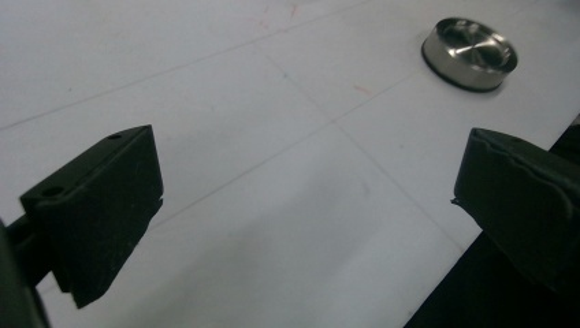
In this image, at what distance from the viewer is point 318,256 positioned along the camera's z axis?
14.7 cm

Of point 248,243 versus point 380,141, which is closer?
point 248,243

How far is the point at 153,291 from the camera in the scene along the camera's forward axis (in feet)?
0.413

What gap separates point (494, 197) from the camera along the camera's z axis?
0.071 meters

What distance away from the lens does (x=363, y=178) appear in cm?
17.7

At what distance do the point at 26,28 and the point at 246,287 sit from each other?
22.1 cm

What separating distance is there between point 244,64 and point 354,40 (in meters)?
0.102

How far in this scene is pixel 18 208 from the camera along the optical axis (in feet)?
0.441

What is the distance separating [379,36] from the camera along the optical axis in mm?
259

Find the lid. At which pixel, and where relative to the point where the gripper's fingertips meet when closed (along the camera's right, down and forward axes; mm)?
[469, 55], offset (139, -83, 128)

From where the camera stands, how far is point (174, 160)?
6.35 inches

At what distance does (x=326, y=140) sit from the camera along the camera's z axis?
188 millimetres

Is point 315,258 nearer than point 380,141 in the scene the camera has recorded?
Yes

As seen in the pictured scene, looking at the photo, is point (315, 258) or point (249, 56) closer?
point (315, 258)

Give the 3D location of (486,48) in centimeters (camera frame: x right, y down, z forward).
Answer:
(16.4, -9.7, 24.6)

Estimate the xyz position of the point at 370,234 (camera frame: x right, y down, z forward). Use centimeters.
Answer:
(4.2, 3.7, 15.8)

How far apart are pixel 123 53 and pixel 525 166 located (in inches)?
8.74

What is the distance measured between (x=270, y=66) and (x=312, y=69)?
0.032 meters
